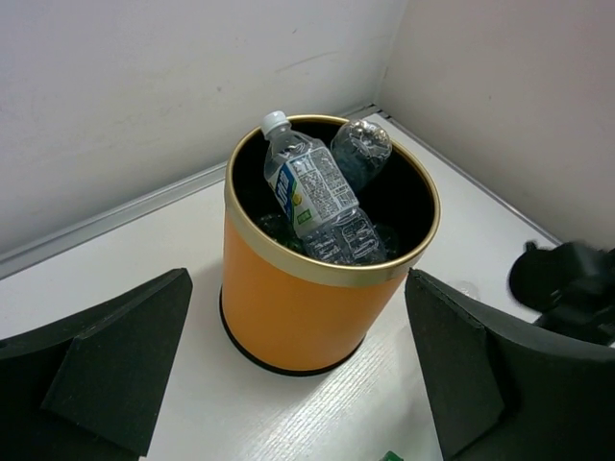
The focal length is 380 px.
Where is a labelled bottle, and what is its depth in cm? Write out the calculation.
Pixel: (314, 196)
Edge pixels: (283, 212), (344, 177)
Span in the image = √((344 - 283)² + (212 - 177)²) = 70 px
Physical span ≈ 7.2 cm
Distance from the camera = focal length · physical span / span in the image = 380 · 7.2 / 70 = 39.1 cm
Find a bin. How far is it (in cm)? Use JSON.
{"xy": [298, 314], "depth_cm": 38.6}
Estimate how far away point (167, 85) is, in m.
0.593
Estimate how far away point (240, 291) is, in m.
0.424
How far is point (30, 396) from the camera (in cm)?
6.8
